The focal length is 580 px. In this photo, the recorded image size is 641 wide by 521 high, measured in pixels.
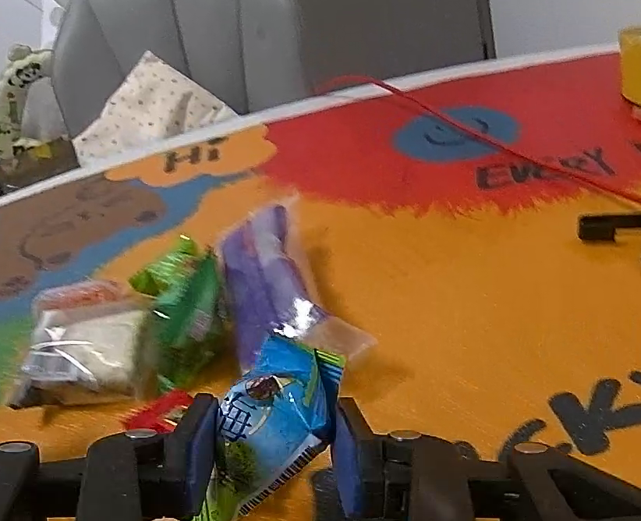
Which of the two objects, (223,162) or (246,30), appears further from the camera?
(246,30)

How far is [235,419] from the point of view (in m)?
0.135

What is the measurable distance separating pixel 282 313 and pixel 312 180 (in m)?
0.178

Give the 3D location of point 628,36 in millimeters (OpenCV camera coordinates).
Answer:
(247, -177, 393)

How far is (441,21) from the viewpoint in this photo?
6.087ft

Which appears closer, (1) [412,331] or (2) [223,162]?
(1) [412,331]

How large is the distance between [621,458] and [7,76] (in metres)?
1.689

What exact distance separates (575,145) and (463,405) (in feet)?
0.761

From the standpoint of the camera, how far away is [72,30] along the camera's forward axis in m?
0.943

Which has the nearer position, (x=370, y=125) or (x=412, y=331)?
(x=412, y=331)

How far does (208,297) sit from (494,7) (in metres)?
1.853

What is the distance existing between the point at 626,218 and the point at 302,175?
226mm

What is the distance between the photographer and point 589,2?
3.804 feet

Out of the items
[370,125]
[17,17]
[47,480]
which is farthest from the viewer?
[17,17]

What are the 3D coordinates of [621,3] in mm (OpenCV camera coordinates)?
(640, -536, 1023)

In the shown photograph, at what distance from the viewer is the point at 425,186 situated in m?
0.372

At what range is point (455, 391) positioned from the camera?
0.237 m

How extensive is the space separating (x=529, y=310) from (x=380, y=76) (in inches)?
71.65

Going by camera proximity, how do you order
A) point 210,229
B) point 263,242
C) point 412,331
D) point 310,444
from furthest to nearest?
point 210,229
point 263,242
point 412,331
point 310,444

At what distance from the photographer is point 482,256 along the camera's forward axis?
0.997ft

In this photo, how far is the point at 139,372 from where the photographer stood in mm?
267

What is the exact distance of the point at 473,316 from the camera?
0.270 metres

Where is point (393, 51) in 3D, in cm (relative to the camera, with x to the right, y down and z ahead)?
(25.7, -71.4, 191.1)
